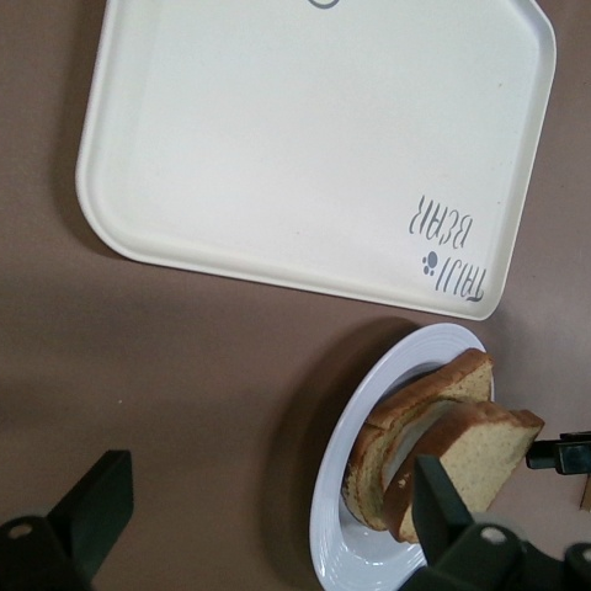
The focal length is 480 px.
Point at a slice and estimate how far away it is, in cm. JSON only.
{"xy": [462, 381], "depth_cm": 35.5}
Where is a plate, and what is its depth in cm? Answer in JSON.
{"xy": [355, 557], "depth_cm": 33.6}
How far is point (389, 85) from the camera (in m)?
0.31
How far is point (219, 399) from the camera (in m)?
0.27
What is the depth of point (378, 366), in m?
0.30
